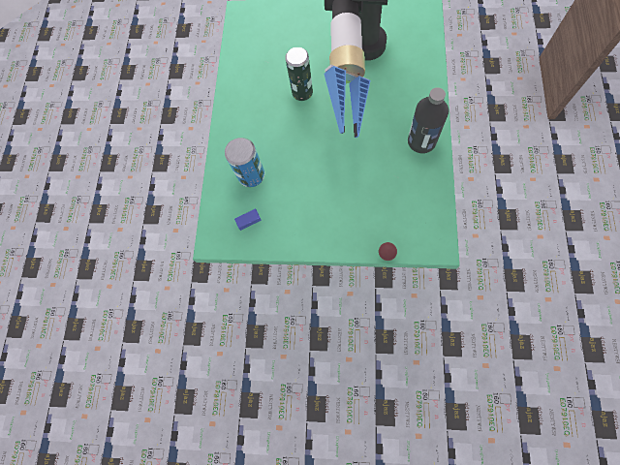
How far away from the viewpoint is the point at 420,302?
179.5 cm

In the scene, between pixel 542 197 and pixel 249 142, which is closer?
pixel 249 142

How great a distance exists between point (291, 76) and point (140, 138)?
1.450 meters

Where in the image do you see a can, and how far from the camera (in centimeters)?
(299, 73), 95.5 centimeters

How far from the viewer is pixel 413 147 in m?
0.982

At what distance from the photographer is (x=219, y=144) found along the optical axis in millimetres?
1039

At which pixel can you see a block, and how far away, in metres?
[247, 219], 0.952 metres

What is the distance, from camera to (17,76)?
7.719 ft

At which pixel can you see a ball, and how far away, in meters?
(387, 251), 0.882 meters

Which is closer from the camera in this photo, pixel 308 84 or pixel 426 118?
pixel 426 118

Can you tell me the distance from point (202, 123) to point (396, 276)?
4.047 feet

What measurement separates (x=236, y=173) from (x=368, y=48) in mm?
463

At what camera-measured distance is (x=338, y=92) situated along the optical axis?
81.6cm

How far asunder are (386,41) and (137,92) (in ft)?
5.433

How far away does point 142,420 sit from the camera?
1.739 metres

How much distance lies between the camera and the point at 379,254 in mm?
899

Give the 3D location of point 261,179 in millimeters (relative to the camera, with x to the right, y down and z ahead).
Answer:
(-114, -123, 984)

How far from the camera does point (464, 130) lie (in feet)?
6.651

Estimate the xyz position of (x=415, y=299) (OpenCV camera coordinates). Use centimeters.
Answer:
(44.9, 28.7, 180.0)

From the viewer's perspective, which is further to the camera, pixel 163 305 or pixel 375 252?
pixel 163 305
